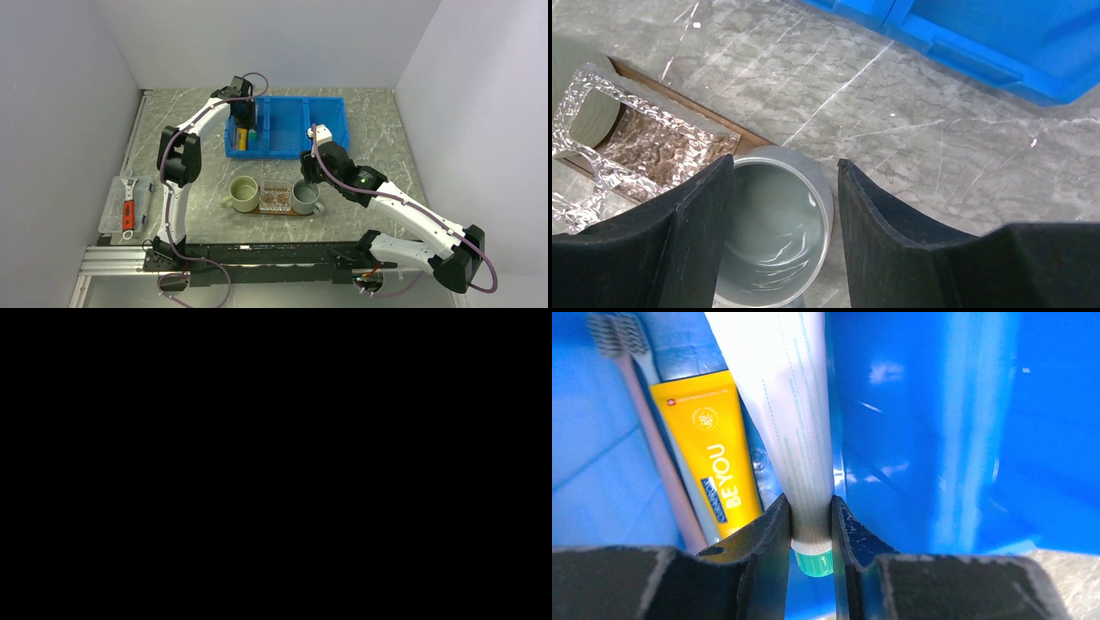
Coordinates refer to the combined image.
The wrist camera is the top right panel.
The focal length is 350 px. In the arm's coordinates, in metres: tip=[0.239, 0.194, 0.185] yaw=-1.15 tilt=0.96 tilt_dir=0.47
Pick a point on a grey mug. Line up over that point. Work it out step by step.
Grey mug: pixel (771, 251)
Where the gripper would land: (799, 158)
Offset right in the image ≈ -0.026 m
Offset up in the image ≈ -0.075 m
Image right, in the arm's axes = (cos(yaw), sin(yaw)) = (cos(-1.15), sin(-1.15)) = (0.408, -0.913)
Image up, in the arm's axes = (-sin(yaw), cos(yaw)) = (0.913, 0.408)
Move = offset right · image right + offset up · image up = -0.026 · (0.408, -0.913) + (-0.075) · (0.913, 0.408) = (-0.079, -0.007) m
Target = tip + move = (0.239, 0.194) + (-0.079, -0.007) = (0.160, 0.187) m
Length of the move = √((-0.079)² + (-0.007)²) = 0.079 m
Lined up already (within 0.02 m)? 0.079 ≥ 0.02, so no
